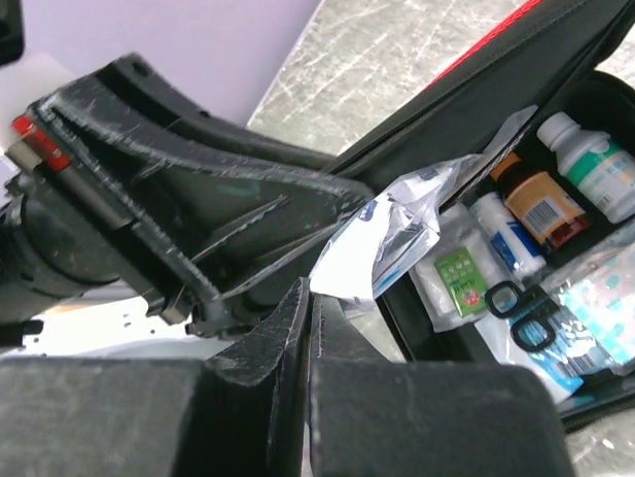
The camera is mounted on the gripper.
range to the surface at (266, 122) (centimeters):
62.5
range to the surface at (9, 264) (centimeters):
18.4
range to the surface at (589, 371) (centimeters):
31.6
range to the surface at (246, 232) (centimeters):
17.1
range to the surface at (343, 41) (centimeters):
54.8
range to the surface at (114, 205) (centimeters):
15.0
